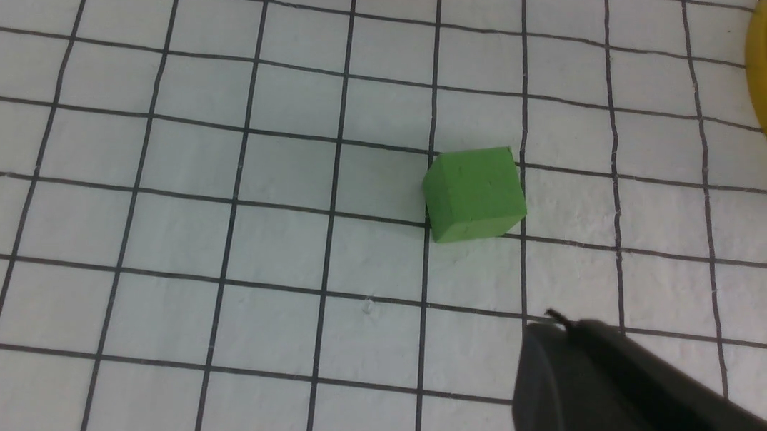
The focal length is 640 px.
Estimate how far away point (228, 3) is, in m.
0.355
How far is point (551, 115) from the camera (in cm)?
34.8
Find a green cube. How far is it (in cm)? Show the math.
Pixel: (473, 190)
Opposite edges: (425, 200), (521, 189)
Apparent size = sqrt((521 - 425)^2 + (200 - 189)^2) = 97 px
Actual size: about 4.5 cm
Distance from the camera = focal length * actual size / apparent size = 640 * 4.5 / 97 = 29.7 cm
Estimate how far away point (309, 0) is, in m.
0.360
